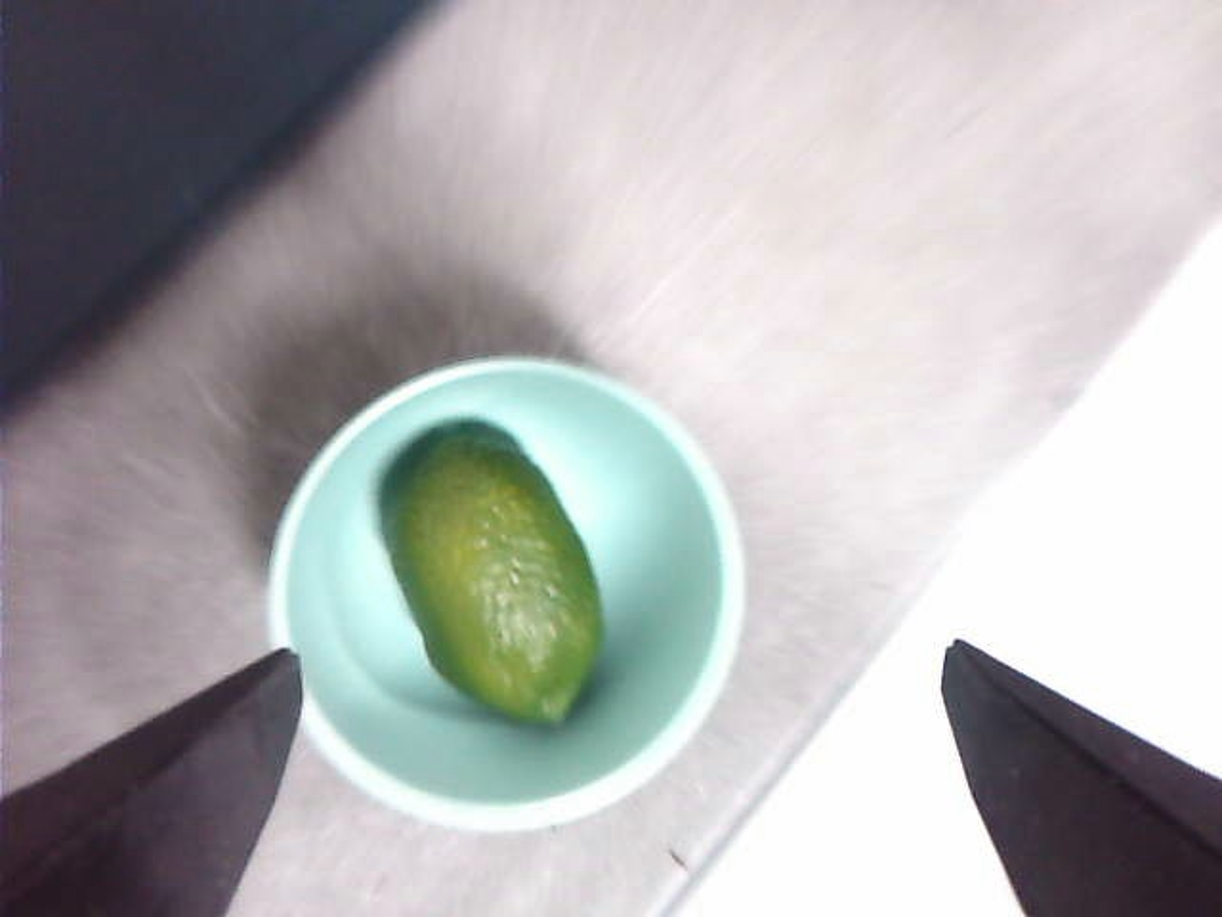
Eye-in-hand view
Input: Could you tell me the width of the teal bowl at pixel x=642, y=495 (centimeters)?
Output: About 12.4 cm.
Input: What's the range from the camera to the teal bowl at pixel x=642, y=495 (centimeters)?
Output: About 26.0 cm.
